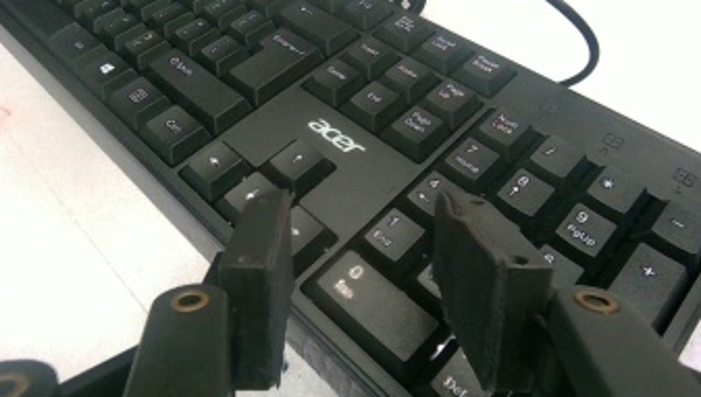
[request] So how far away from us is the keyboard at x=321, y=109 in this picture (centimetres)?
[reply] 16.4 cm
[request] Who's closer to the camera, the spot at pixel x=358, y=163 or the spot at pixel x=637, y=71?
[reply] The spot at pixel x=358, y=163
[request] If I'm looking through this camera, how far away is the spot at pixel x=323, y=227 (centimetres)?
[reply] 13.3 cm
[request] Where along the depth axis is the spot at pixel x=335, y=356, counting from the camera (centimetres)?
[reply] 11.7 cm
